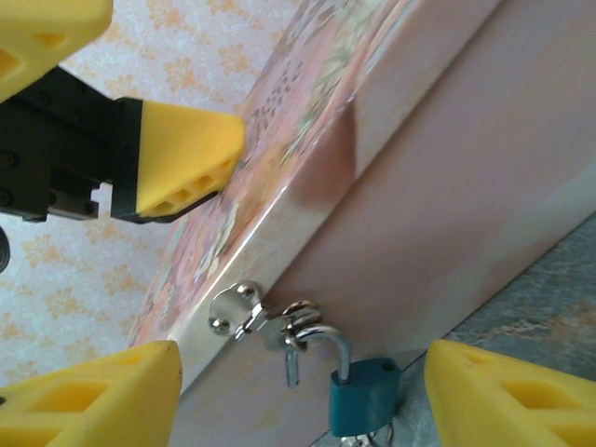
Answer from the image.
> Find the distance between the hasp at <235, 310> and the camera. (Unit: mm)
About 106 millimeters.
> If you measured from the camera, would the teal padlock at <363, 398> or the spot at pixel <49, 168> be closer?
Going with the teal padlock at <363, 398>.
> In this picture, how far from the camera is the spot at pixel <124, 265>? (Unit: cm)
About 62.0 centimeters.
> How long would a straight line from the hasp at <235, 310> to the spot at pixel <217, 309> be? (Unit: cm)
Approximately 0.5 centimeters.
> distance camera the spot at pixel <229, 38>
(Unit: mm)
About 609 millimeters from the camera.
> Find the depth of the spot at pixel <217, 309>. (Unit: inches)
4.2 inches.
